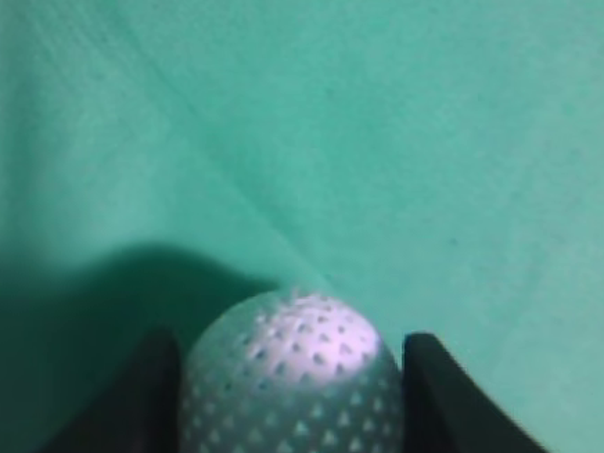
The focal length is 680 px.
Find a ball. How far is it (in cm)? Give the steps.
Position in the image: (291, 405)
Edge pixels: (180, 412), (402, 412)
Size in pixels = 402 - 180 = 222 px
Actual size: about 3.4 cm
Distance = focal length * actual size / size in pixels = 680 * 3.4 / 222 = 10.4 cm
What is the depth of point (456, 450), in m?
0.081
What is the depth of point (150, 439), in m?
0.087
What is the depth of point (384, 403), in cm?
10.4
